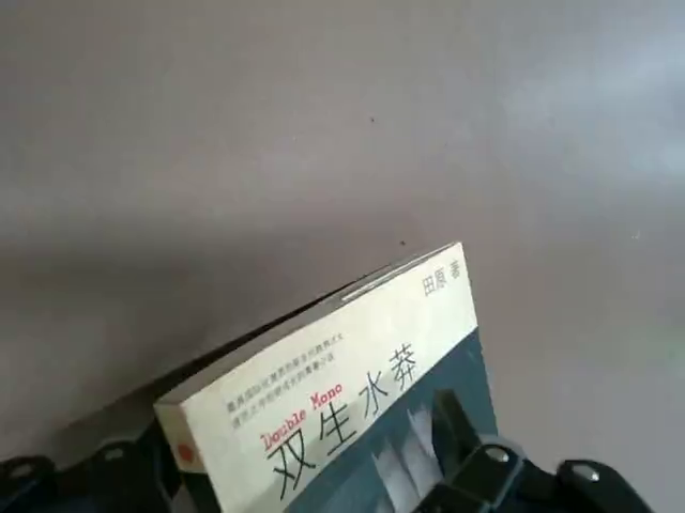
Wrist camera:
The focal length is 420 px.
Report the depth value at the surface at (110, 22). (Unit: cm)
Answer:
Its depth is about 13.4 cm.
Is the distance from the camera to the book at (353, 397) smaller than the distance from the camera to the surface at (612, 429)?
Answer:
yes
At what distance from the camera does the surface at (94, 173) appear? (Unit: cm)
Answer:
13.0 cm or so.
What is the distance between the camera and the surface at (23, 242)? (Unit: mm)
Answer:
The depth is 118 mm.
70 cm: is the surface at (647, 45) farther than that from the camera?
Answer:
no
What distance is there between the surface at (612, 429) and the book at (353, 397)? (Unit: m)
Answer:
That's roughly 0.344 m.
